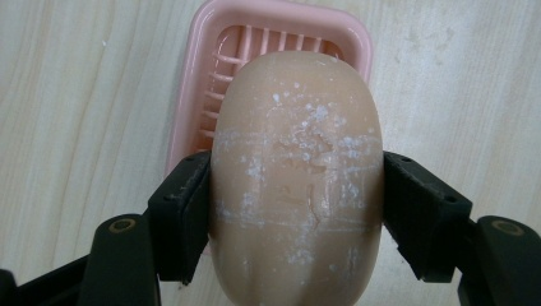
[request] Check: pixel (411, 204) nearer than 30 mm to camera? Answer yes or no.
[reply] no
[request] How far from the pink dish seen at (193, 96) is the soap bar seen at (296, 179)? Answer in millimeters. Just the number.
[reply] 82
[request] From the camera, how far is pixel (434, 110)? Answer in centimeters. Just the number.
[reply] 15.6
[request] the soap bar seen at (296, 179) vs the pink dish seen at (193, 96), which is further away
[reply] pink dish
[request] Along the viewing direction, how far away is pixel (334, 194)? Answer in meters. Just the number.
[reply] 0.075
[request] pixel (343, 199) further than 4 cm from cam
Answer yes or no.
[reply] yes
